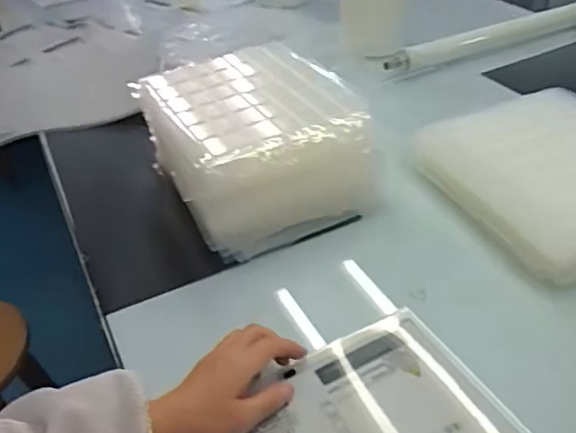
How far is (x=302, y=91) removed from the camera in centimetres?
81.7

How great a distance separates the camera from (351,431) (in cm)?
49.5

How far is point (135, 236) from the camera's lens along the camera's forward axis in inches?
33.47

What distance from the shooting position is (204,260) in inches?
30.80

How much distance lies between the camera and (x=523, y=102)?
844 mm

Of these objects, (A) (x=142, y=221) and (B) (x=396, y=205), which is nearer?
(B) (x=396, y=205)

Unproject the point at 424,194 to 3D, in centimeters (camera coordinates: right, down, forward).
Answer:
(18.2, -2.9, 76.4)

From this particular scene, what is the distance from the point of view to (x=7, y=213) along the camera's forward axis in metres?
1.17

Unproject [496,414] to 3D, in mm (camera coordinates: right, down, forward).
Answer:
(181, 172, 499)

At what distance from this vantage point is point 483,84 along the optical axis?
3.682ft

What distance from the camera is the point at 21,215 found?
1159mm

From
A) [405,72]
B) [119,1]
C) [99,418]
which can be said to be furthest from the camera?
[119,1]

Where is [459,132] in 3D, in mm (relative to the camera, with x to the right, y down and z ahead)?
(238, -117, 796)

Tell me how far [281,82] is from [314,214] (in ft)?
0.73

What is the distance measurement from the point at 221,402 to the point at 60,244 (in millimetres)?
798

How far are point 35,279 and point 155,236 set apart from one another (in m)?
0.49

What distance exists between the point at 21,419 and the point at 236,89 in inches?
21.32

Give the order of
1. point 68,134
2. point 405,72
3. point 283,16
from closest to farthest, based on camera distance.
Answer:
point 68,134
point 405,72
point 283,16

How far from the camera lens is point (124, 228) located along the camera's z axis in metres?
0.87

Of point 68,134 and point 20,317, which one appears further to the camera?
point 20,317

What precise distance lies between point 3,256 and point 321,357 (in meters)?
0.89

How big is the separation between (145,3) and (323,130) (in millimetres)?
1264
